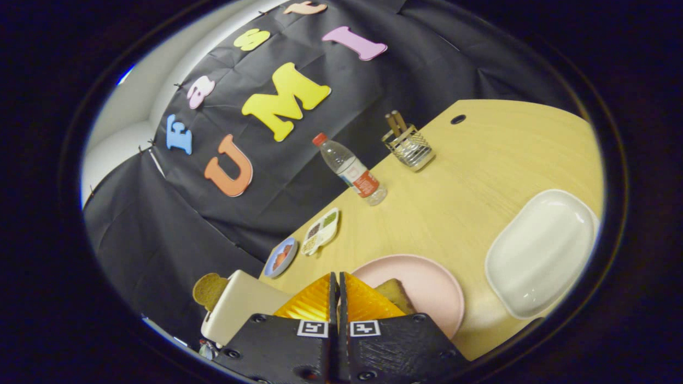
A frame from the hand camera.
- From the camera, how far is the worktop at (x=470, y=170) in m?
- 0.273m
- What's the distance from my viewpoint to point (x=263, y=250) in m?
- 0.959m
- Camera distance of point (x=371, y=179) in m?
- 0.411m
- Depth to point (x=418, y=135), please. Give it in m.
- 0.360m
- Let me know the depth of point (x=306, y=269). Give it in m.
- 0.448m
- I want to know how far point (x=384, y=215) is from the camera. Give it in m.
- 0.390m
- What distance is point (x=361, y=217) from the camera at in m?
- 0.461m
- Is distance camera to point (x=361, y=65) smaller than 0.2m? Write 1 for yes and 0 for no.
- 0
